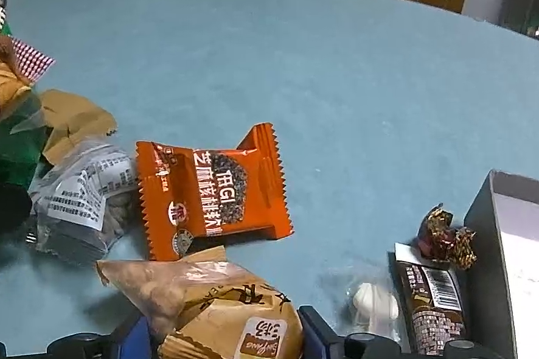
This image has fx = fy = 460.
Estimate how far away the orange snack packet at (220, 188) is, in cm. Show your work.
True span ≈ 7.1 cm
Opposite edges: (140, 203), (284, 178)
Span in the image = √((284 − 140)² + (203 − 178)²) = 146 px
Depth = focal length × true span ÷ span in the image = 460 × 7.1 ÷ 146 = 22.4 cm
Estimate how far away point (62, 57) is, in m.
0.381
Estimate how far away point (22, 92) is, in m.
0.158
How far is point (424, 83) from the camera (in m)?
0.366
